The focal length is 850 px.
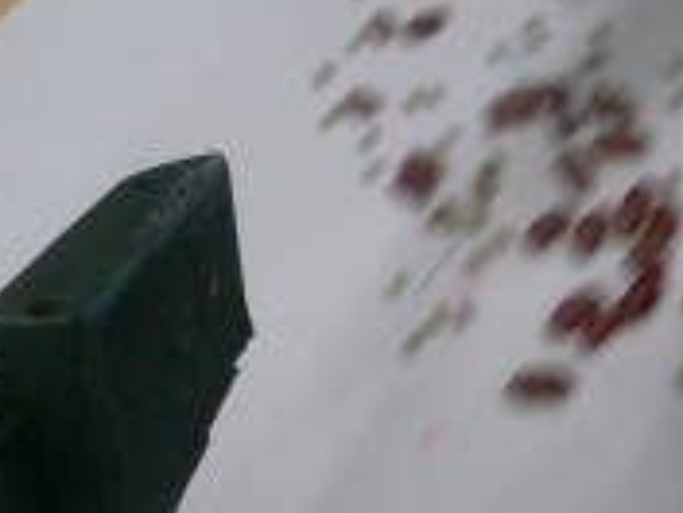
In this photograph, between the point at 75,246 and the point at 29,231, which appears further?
the point at 29,231

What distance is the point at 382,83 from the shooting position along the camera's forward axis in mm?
301

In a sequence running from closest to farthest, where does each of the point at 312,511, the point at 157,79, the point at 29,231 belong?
the point at 312,511 < the point at 29,231 < the point at 157,79

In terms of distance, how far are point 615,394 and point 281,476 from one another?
8.9 centimetres

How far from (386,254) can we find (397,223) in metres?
0.012

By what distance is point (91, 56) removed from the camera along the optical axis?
384 mm

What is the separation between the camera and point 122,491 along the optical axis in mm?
82

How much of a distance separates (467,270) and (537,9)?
112 millimetres

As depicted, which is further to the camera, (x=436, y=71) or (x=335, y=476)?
(x=436, y=71)

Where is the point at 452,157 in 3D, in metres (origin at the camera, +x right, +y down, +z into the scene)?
(0.036, -0.031, 0.266)

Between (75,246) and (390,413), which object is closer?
(75,246)

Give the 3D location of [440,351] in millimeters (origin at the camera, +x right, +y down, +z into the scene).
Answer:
(27, 26, 226)

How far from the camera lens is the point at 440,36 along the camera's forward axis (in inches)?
11.97

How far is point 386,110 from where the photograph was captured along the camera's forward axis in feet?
0.956

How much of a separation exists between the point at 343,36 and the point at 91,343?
0.266m

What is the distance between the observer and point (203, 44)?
0.357 metres

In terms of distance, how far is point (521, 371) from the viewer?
212 mm

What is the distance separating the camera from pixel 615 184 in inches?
9.20

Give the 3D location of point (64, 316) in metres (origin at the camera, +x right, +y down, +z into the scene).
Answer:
(-0.023, 0.005, 0.077)

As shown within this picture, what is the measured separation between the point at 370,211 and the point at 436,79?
0.058 m

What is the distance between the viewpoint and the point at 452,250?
0.244 m

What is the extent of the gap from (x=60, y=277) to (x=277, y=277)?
0.181 meters

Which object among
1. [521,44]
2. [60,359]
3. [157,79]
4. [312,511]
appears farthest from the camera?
[157,79]
